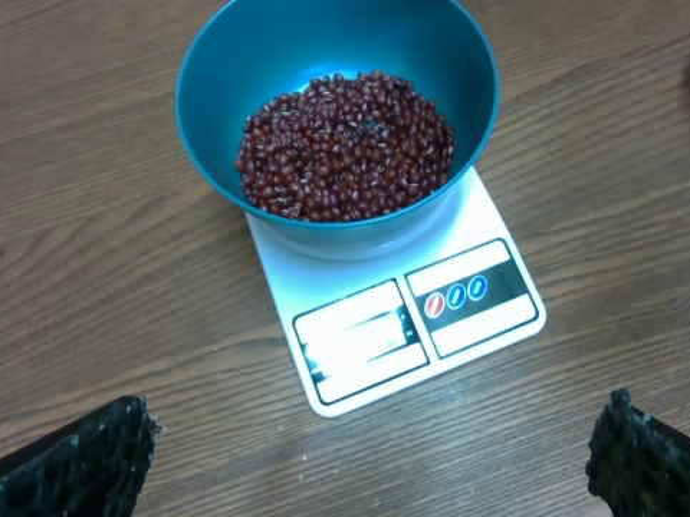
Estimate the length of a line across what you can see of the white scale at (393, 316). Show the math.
Physical size ≈ 15.2 cm
Opposite edges: (281, 319), (512, 239)
Size in the image = √((512 − 281)² + (319 − 239)²) = 244 px
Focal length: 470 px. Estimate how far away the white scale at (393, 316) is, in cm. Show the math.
Depth = focal length × physical size / size in the image = 470 × 15.2 / 244 = 29.3 cm
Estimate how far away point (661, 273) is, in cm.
30.8
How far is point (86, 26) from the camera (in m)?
0.400
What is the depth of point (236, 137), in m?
0.289
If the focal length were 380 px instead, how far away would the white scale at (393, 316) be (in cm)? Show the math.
Depth = focal length × physical size / size in the image = 380 × 15.2 / 244 = 23.7 cm
